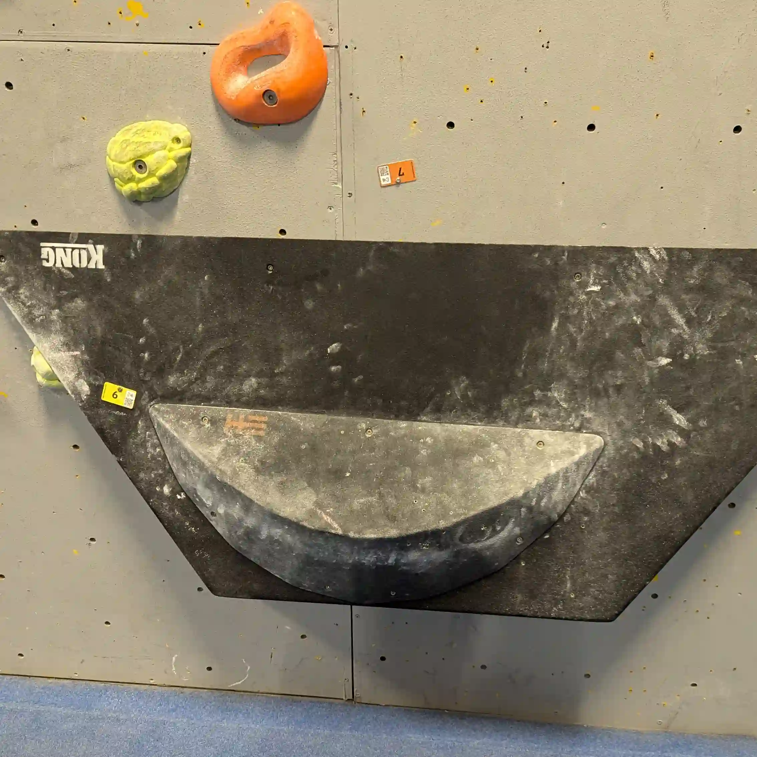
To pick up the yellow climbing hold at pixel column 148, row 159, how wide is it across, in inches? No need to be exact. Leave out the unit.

5

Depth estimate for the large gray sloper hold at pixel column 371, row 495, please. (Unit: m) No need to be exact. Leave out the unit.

1.09

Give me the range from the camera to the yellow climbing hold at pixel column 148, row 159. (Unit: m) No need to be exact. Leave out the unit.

1.08

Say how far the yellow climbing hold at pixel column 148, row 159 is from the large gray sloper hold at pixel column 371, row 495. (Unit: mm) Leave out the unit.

562

